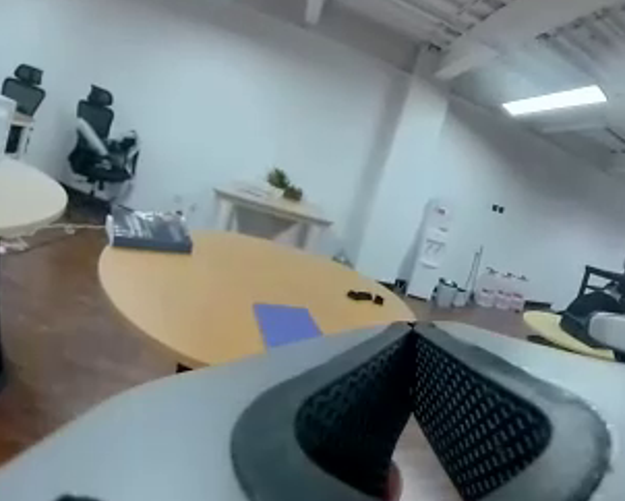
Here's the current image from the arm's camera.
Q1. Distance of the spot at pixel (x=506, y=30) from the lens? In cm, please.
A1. Depth: 171.4 centimeters.

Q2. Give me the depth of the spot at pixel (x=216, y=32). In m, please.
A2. I'd say 3.038 meters.

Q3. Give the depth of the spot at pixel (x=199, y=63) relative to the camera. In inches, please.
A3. 123.6 inches from the camera.

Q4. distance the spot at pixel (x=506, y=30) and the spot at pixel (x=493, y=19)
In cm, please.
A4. Around 27.6 centimeters.

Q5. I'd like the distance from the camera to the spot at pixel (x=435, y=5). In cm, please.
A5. Maybe 217.8 centimeters.

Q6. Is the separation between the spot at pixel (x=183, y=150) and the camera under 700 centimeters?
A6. Yes

